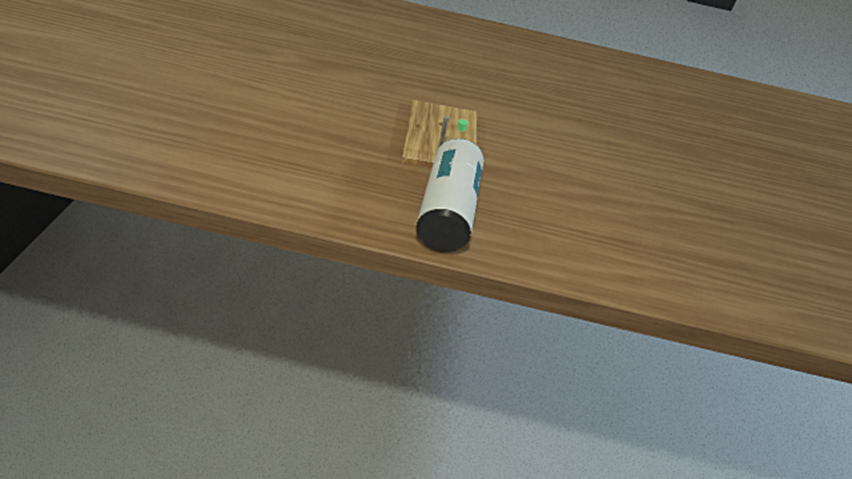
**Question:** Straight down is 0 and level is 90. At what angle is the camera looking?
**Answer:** 48 deg.

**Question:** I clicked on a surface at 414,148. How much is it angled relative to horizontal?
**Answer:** 0 deg.

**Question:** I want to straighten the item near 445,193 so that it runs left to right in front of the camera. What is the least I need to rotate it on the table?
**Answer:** 80 deg.

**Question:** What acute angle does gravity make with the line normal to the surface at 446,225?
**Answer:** 90 deg.

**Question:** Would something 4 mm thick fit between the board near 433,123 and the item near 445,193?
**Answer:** Yes.

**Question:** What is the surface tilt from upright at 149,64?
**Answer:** 90 deg.

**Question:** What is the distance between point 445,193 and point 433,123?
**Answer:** 200 mm.

